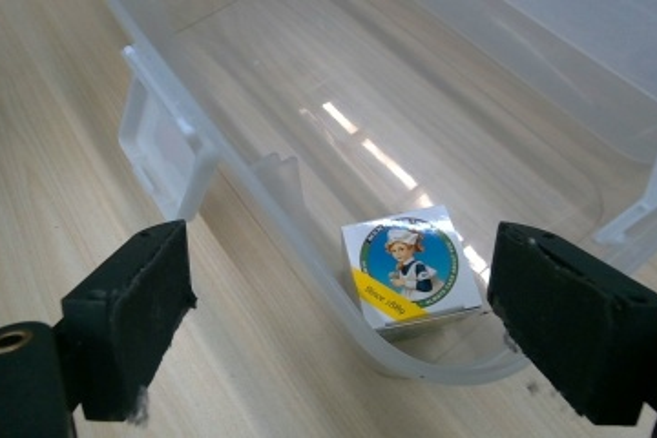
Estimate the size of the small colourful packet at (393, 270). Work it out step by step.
Physical size ≈ 4.5 cm
Endpoints: (352, 280), (464, 255)
Apparent size = √((464 - 352)² + (280 - 255)²) = 115 px
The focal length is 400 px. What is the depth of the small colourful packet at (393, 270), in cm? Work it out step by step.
Depth = focal length × physical size / apparent size = 400 × 4.5 / 115 = 15.7 cm
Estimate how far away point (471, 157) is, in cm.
25.1
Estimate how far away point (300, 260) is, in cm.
23.1
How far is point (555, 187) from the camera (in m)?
0.239
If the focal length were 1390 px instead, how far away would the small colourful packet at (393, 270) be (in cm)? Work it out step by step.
Depth = focal length × physical size / apparent size = 1390 × 4.5 / 115 = 54.4 cm
